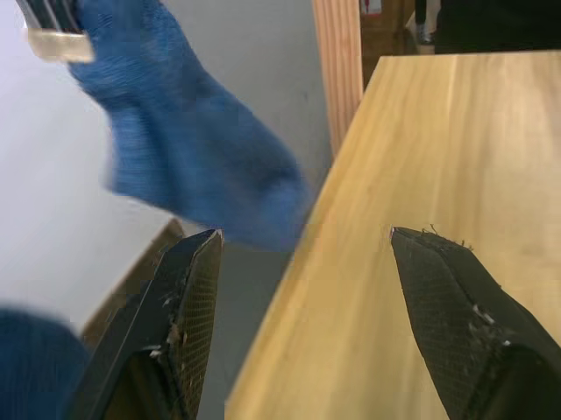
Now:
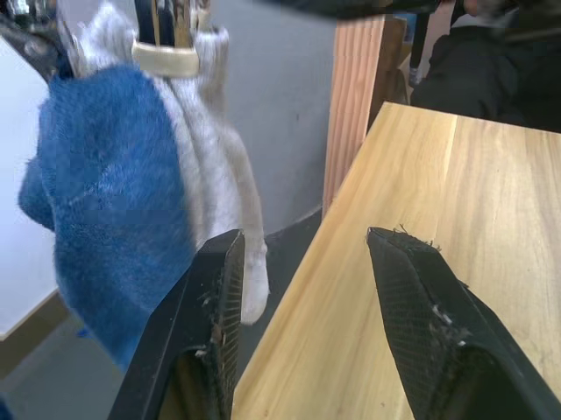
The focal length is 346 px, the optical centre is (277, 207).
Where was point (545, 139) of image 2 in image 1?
[555, 59]
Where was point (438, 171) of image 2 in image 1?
[440, 112]
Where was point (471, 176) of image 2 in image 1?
[475, 111]
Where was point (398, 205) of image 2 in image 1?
[400, 152]
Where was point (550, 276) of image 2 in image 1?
out of view
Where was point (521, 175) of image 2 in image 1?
[531, 100]
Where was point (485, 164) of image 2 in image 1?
[490, 97]
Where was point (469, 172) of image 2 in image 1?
[473, 108]
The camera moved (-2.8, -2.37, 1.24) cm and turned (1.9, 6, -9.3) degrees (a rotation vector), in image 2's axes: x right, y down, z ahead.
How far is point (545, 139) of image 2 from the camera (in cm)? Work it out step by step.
In image 1: (555, 59)
Lens distortion: too large to triangulate
Depth ≈ 41.5 cm
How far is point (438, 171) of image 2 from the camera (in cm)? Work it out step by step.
In image 1: (440, 112)
Lens distortion: small
With the camera's turn undone = (440, 112) rotated by (-1.9, -6, 9.3) degrees = (408, 151)
Shift in x = 408 − 438 = -30 px
Pixels from centre = 408 − 277 = 131 px
Depth = (focal length × move right − pixels from centre × move ahead) ÷ shift = (346 × (-2.8) − 131 × 1.24) ÷ (-30) = (-968.8 − 162.44) ÷ (-30) = -1131.24 ÷ (-30) = 37.7 cm
